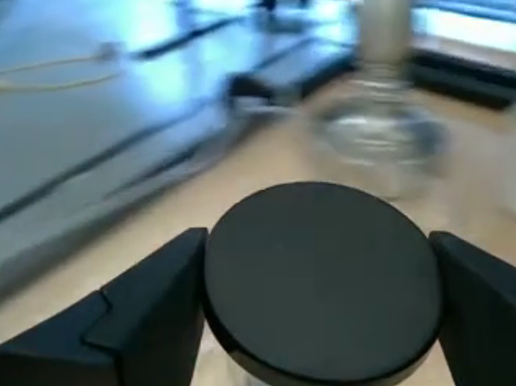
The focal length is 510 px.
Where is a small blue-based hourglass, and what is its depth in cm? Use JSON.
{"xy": [320, 292], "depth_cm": 9.2}
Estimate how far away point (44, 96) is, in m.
2.50
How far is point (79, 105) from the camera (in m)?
2.42
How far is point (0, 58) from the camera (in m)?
2.87
